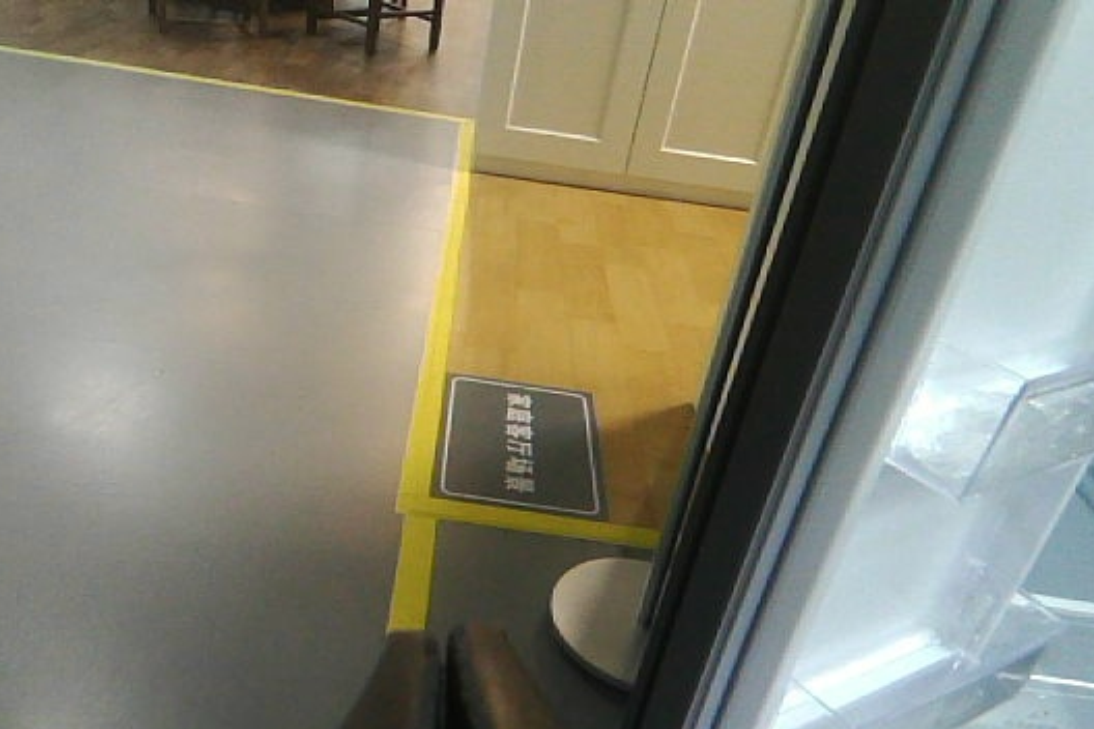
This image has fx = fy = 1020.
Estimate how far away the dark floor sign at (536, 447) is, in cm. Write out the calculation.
Physical span ~ 28.8 cm
Edge pixels: (443, 435), (597, 456)
Apparent span = sqrt((597 - 443)**2 + (456 - 435)**2) = 155 px
Distance = focal length * physical span / apparent span = 1020 * 28.8 / 155 = 189.5 cm
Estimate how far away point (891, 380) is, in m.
0.595
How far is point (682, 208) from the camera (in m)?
3.199
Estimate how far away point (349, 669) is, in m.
1.369
